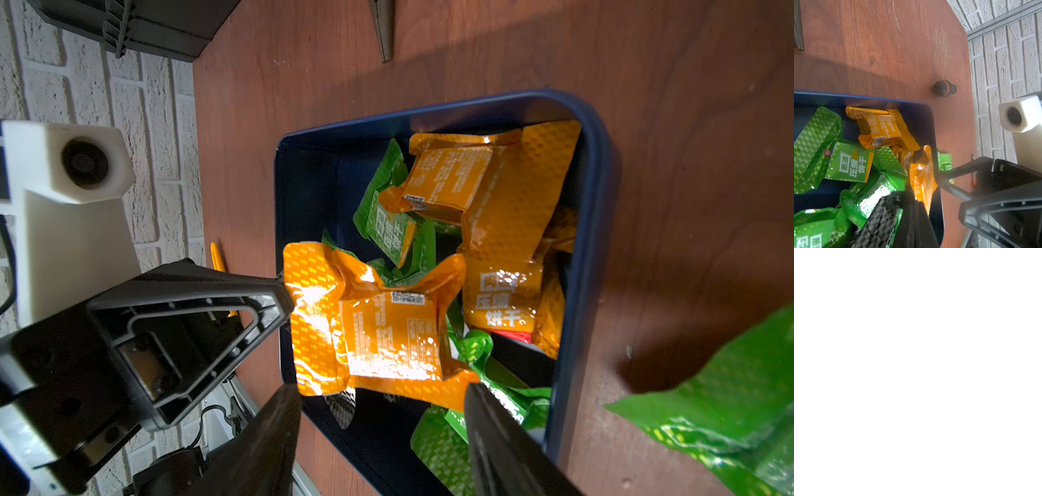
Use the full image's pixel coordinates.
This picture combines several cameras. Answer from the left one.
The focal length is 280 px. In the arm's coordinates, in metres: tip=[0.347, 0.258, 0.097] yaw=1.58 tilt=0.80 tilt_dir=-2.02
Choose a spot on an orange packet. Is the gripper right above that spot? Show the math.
Orange packet: pixel (387, 336)
Spot straight below the gripper: (430, 372)
Offset right in the picture ≈ -0.018 m
Offset up in the picture ≈ 0.011 m
Picture right, in the arm's axes = (cos(yaw), sin(yaw)) = (cos(1.58), sin(1.58)) = (-0.009, 1.000)
Picture up, in the arm's axes = (-sin(yaw), cos(yaw)) = (-1.000, -0.009)
Move = offset right × picture right + offset up × picture up = -0.018 × (-0.009, 1.000) + 0.011 × (-1.000, -0.009) = (-0.011, -0.018) m
New position = tip + move = (0.347, 0.258) + (-0.011, -0.018) = (0.336, 0.240) m
Length of the move = √((-0.011)² + (-0.018)²) = 0.021 m
Lined up (within 0.02 m)? 0.021 ≥ 0.02, so no
